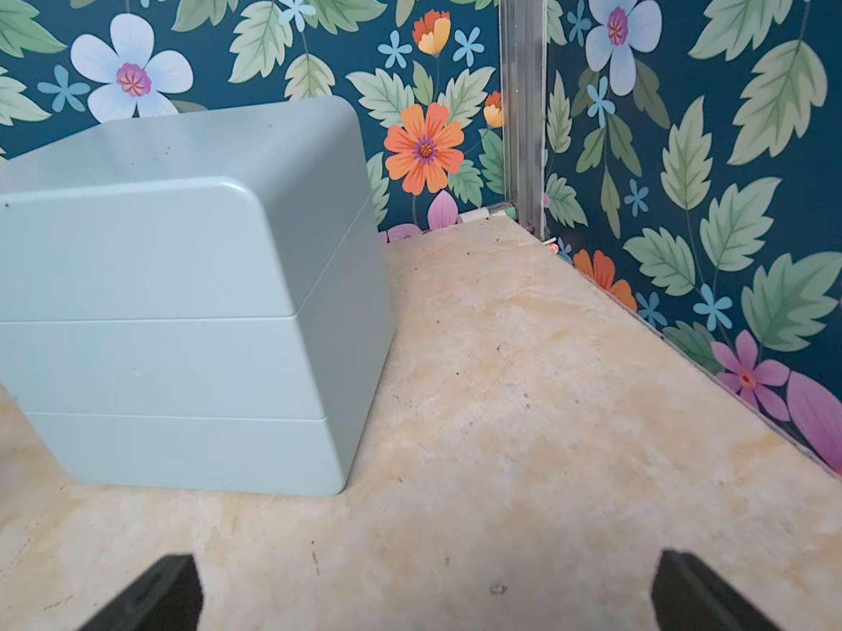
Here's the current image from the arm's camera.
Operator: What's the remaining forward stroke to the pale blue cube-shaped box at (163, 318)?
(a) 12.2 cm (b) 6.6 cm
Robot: a
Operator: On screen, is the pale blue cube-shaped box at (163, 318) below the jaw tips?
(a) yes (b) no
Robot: b
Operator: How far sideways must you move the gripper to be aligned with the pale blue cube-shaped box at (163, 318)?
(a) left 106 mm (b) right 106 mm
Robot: a
